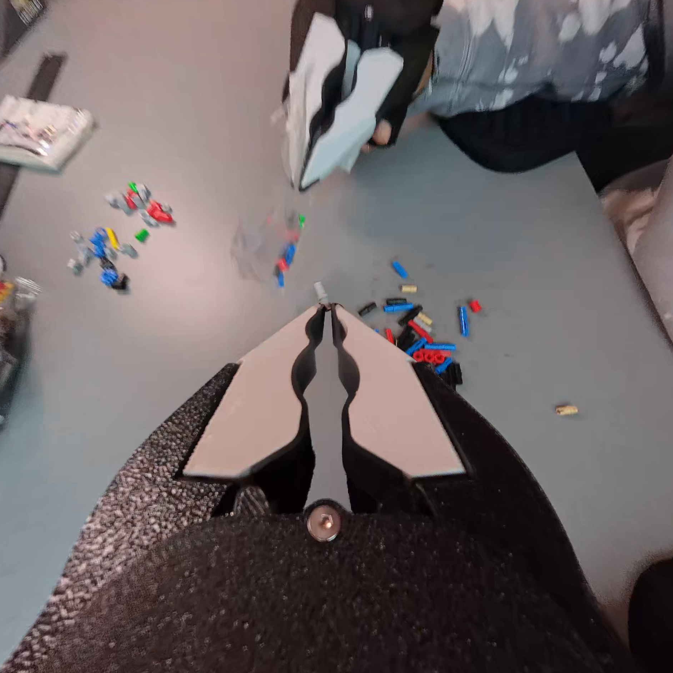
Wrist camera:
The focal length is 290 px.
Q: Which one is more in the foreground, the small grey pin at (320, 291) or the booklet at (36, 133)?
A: the small grey pin
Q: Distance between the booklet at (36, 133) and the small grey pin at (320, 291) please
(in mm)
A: 357 mm
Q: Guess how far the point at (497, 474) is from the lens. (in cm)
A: 6.4 cm
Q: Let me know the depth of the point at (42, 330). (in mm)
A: 236 mm
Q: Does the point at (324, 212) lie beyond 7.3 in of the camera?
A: yes
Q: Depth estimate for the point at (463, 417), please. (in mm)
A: 77 mm
